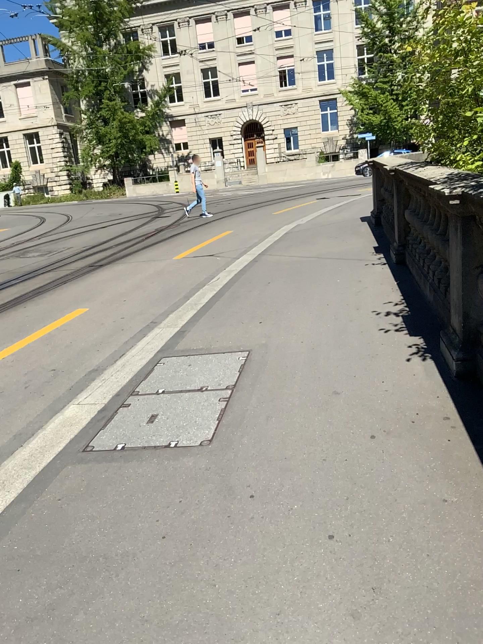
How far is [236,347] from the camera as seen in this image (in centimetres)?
407

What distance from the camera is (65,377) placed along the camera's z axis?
418 cm

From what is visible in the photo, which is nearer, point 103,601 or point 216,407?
point 103,601

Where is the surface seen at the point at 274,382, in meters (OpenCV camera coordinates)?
(0.20, 0.39, 3.36)

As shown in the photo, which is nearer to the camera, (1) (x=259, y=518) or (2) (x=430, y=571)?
(2) (x=430, y=571)

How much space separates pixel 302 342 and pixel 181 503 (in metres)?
1.91

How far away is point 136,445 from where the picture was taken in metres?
2.87

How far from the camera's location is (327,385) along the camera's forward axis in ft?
10.5

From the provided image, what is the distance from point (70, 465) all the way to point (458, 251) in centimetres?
242

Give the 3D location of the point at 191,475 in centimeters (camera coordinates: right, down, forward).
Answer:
(-24, 72, 249)

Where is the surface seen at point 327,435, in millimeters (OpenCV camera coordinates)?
(417, 567, 2654)

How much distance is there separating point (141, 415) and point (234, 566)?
1.49 m

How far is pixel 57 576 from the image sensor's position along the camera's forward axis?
1969 mm

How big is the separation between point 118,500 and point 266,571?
83 cm

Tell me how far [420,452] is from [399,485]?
10.6 inches

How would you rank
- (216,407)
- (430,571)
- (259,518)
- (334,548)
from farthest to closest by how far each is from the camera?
(216,407) → (259,518) → (334,548) → (430,571)

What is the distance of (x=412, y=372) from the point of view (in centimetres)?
322

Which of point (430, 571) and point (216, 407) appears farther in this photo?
point (216, 407)

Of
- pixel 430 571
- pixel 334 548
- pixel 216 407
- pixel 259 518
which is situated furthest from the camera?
pixel 216 407

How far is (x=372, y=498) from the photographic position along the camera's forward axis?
2.14m

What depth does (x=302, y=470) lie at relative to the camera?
7.85ft

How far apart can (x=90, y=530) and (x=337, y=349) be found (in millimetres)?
2102

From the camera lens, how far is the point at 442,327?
3742 mm
